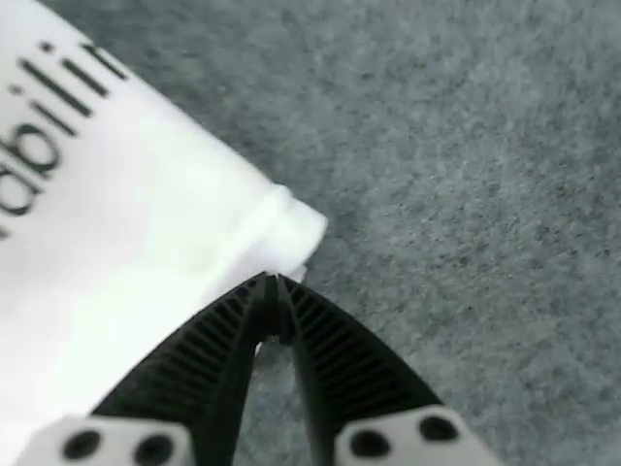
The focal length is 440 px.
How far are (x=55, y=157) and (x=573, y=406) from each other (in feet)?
0.686

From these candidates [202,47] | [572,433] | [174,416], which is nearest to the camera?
[174,416]

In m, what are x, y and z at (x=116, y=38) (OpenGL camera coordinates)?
(-0.053, 0.053, -0.125)

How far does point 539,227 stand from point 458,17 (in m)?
0.075

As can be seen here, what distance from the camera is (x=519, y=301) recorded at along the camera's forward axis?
0.532 ft

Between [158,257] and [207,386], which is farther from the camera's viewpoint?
[158,257]

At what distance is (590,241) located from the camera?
0.154 meters

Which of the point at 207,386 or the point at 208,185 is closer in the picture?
the point at 207,386

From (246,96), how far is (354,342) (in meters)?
0.078

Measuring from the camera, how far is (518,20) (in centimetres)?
12.8

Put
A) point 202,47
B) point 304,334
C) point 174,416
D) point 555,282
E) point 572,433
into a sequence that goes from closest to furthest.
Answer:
point 174,416, point 304,334, point 202,47, point 555,282, point 572,433

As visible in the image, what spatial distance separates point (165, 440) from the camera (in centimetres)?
7.5

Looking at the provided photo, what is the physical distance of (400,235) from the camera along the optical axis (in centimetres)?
15.1

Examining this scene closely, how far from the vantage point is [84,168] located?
0.120m

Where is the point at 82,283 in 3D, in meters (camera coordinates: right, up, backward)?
(-0.066, -0.017, -0.131)

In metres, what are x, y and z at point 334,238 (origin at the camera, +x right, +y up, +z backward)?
(0.010, -0.004, -0.150)

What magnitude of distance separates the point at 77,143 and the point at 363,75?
0.271 ft

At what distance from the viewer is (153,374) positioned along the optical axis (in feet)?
0.304

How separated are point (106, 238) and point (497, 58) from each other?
0.126m

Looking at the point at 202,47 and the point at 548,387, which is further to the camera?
the point at 548,387

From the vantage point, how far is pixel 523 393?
0.582ft

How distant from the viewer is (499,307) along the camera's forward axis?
0.533ft

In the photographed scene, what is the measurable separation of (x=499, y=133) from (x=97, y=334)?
140mm
